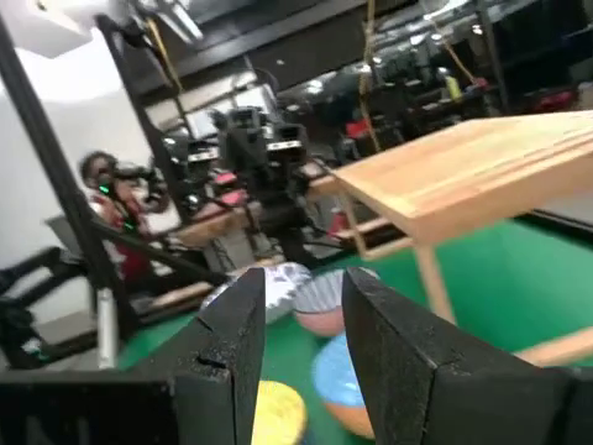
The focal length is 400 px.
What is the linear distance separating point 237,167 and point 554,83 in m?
5.042

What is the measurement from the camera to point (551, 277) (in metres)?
0.477

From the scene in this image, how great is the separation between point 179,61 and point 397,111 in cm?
225.3

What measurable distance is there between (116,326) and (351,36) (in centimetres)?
411.6

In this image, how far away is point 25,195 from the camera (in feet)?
10.038

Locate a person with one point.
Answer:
[96,168]

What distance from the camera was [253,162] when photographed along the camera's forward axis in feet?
1.909

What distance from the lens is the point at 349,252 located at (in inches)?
30.39

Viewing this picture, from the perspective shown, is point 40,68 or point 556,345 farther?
point 40,68

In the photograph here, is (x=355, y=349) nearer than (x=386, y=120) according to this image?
Yes

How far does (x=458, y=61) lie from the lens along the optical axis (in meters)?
4.375

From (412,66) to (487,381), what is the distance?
4.727m

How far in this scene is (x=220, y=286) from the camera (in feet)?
2.546

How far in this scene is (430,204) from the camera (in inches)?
12.80

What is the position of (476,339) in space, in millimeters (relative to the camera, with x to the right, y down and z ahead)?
(31, 20, 71)

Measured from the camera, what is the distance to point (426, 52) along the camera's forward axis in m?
4.316

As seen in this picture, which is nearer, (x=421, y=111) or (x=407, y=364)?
(x=407, y=364)

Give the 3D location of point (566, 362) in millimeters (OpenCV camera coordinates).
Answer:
(224, 117, 344)
